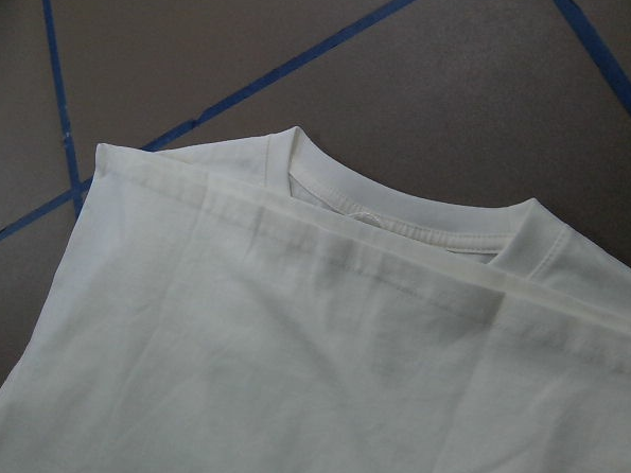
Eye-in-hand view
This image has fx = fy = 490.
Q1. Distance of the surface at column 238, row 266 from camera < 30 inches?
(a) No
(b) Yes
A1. (b)

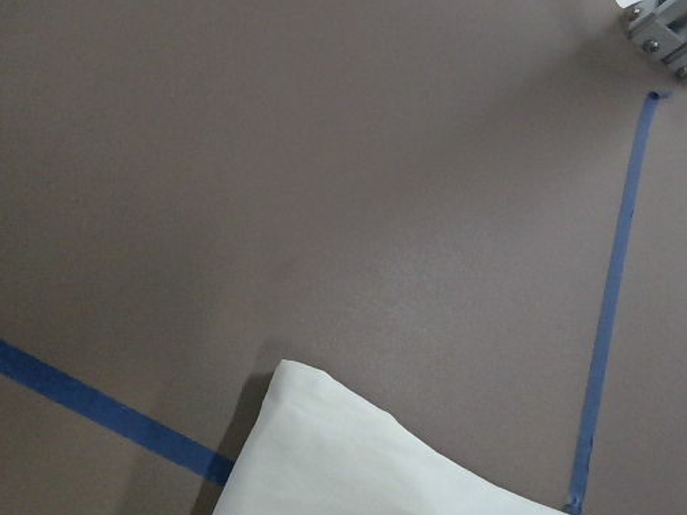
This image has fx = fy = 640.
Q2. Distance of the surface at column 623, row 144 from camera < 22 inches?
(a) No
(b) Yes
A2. (b)

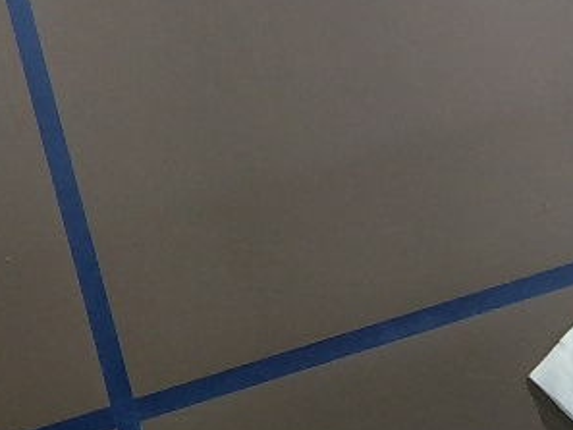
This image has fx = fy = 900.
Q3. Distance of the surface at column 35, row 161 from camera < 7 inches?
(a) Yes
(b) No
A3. (b)

